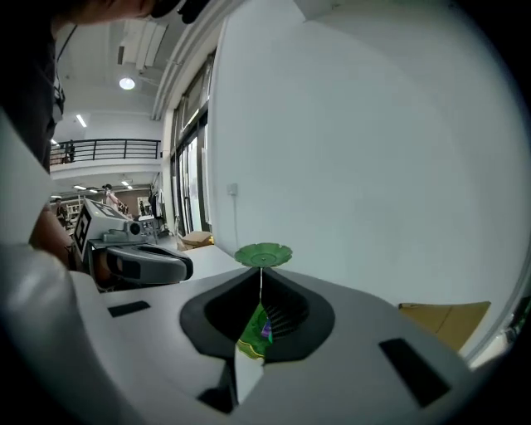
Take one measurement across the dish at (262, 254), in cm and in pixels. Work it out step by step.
Real span ≈ 16.9 cm
Opposite edges: (234, 255), (291, 255)
Span in pixels = 291 − 234 = 57 px
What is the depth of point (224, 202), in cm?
102.6
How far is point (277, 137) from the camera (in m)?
0.628
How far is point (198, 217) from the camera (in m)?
2.285
